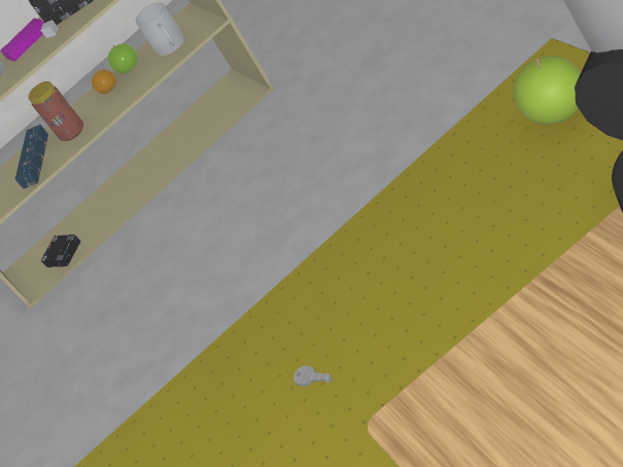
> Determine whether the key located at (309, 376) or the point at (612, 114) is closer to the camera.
the point at (612, 114)
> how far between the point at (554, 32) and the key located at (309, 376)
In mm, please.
around 1806 mm
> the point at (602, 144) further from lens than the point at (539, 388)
yes
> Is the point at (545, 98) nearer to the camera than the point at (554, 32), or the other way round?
the point at (545, 98)
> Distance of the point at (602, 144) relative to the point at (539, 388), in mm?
around 283 mm
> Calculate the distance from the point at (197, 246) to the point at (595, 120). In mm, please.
around 1851 mm
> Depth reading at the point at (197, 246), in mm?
around 2682 mm
